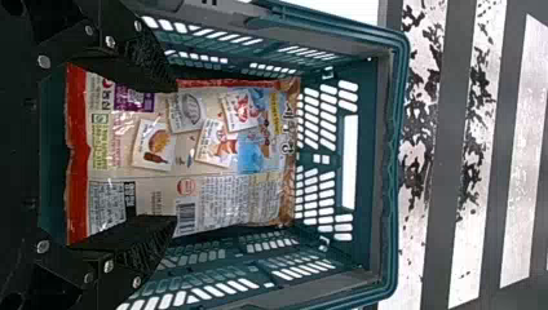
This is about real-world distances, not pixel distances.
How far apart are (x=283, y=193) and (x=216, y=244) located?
9.1 cm

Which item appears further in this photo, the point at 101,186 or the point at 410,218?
the point at 410,218

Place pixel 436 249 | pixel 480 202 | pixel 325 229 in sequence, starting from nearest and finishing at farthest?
pixel 325 229
pixel 436 249
pixel 480 202

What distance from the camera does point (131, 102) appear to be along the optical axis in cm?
23.5

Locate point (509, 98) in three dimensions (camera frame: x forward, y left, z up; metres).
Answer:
(2.176, -1.848, 0.431)

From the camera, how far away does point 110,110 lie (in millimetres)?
228

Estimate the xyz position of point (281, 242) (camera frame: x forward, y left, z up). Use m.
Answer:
(0.305, -0.008, -0.097)

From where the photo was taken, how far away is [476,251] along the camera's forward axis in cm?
208.7

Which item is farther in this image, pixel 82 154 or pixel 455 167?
pixel 455 167

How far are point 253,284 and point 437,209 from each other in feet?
6.41

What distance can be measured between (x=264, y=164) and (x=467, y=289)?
2503 millimetres

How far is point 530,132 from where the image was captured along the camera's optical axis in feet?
7.84

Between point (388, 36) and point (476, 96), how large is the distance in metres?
2.22

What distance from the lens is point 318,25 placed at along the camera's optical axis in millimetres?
179

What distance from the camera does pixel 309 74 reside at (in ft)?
1.00

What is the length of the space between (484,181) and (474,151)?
275mm

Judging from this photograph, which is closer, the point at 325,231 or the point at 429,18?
the point at 325,231

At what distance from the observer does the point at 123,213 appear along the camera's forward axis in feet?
0.79

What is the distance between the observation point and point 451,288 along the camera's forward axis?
1.96m

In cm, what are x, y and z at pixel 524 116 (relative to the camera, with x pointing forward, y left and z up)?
(231.7, -208.5, 30.8)

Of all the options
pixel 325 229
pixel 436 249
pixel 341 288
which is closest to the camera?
pixel 341 288

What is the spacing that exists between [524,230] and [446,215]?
1241 mm

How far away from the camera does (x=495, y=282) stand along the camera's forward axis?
226.9 cm
